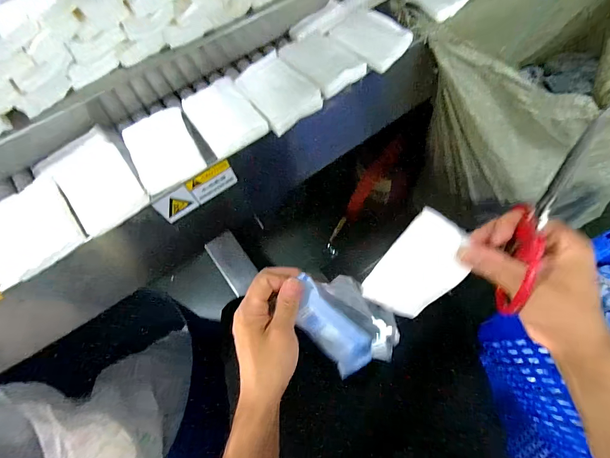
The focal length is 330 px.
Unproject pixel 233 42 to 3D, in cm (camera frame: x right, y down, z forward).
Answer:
(-11.7, -31.4, 57.9)

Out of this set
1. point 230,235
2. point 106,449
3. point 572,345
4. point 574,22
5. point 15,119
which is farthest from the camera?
point 230,235

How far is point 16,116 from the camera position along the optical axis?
46.5cm

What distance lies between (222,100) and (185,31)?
144mm

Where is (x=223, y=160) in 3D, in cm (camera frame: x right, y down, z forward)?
(-9.8, -8.3, 41.4)

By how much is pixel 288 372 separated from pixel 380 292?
0.127 m

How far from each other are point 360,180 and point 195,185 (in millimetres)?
886

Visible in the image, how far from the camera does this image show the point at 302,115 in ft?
1.363

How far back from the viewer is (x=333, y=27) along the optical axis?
471 millimetres

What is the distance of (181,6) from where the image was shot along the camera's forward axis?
0.469 m

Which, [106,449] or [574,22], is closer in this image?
[106,449]

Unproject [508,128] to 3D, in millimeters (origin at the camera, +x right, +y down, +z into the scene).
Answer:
(371, -181, 574)

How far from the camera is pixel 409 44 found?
1.479 feet

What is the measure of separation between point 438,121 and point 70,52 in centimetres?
59.0

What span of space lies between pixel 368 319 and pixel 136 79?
0.521 metres

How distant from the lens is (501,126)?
0.572 metres

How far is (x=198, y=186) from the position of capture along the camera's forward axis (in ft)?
1.388

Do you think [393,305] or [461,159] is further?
[461,159]

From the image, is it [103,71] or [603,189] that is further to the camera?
[603,189]

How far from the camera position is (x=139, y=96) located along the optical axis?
1.825 feet

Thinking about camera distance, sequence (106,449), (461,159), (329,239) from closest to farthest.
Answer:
(106,449), (461,159), (329,239)

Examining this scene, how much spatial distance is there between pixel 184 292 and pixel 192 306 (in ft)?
0.214

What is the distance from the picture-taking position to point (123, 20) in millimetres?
461
